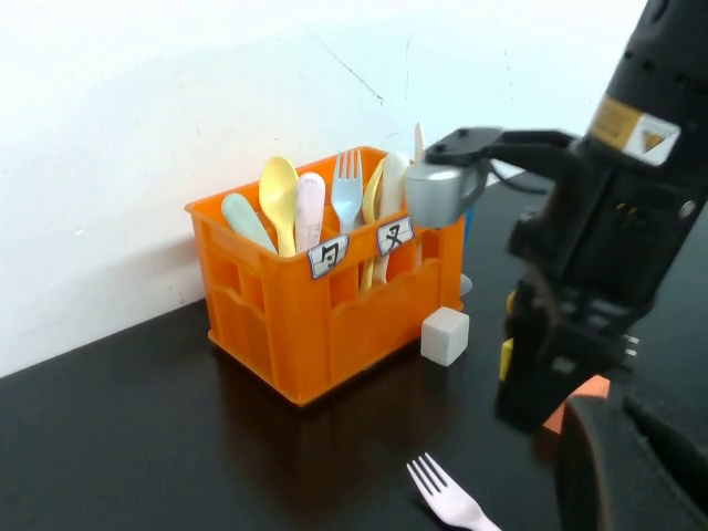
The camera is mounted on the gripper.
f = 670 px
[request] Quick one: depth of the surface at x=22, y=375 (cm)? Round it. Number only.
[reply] 58
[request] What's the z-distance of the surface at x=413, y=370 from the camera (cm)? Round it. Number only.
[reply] 56
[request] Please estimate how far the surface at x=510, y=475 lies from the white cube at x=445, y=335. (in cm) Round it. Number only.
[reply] 13
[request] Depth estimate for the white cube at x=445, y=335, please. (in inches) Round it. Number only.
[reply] 21
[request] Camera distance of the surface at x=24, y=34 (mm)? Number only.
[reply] 498
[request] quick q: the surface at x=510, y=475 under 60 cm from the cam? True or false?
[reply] True.
